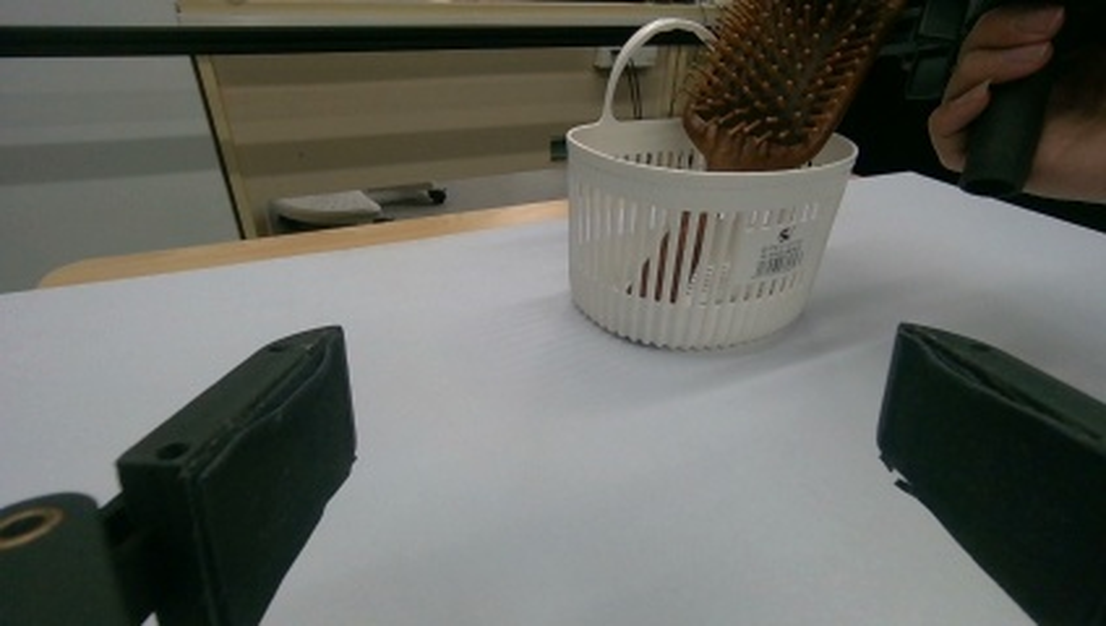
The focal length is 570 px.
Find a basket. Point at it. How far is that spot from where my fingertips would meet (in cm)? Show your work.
Where the fingertips would meet: at (602, 350), depth ≈ 11.4 cm
Basket: at (697, 243), depth ≈ 27.2 cm
Ahead = object depth - fingertip depth = 27.2 - 11.4 = 15.8 cm
Right of the fingertips ≈ 5.9 cm
Down from the fingertips ≈ -4.1 cm
Straight-line distance = √(ahead² + right² + down²) = √(15.8² + 5.9² + (-4.1)²) = 17.4 cm
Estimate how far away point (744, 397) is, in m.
0.276
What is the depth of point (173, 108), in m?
1.149
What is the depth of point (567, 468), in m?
0.234
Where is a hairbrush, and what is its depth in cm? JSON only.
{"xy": [778, 76], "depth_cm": 29.3}
